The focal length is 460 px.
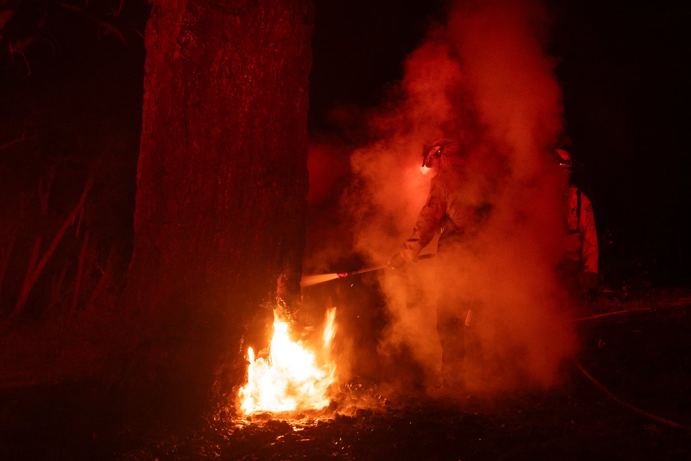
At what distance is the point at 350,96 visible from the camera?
7922mm

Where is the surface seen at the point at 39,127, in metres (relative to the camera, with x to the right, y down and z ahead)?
(-5.51, -1.86, 8.38)

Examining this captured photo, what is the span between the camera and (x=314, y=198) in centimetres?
559

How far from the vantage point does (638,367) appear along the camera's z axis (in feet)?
14.7

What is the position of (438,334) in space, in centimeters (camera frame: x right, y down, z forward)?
(99, 111, 496)

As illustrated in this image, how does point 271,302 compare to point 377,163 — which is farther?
point 377,163

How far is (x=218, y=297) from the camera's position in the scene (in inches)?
132

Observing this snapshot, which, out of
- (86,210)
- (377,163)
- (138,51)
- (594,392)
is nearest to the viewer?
(594,392)

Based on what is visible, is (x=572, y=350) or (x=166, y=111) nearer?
(x=166, y=111)

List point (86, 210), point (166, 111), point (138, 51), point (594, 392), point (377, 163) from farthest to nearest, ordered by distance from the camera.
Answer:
point (86, 210), point (138, 51), point (377, 163), point (594, 392), point (166, 111)

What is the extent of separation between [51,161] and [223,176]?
755 cm

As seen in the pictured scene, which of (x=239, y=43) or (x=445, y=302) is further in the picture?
(x=445, y=302)

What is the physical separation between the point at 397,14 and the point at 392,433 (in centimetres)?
734

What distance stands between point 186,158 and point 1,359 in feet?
15.2

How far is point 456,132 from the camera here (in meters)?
5.45

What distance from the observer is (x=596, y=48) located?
9.32m

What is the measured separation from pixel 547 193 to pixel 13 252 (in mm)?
9855

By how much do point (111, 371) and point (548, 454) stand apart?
2973mm

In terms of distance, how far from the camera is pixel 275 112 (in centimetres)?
354

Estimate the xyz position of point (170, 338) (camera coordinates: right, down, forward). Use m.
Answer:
(-1.21, 0.75, 3.22)

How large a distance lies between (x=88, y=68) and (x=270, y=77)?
6559mm

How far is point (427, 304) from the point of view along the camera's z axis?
5.18m

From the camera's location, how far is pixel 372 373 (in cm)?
466
